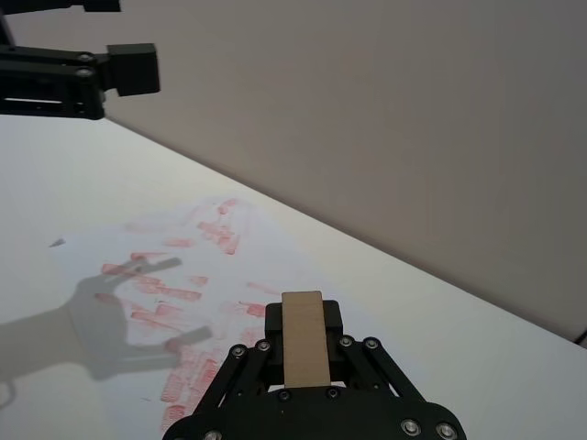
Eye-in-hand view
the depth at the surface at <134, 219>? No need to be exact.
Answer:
0.38 m
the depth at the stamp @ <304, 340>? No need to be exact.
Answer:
0.14 m
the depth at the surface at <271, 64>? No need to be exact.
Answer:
0.40 m
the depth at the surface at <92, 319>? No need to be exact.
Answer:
0.28 m
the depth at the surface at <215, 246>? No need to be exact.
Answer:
0.37 m
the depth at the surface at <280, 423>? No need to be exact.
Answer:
0.10 m
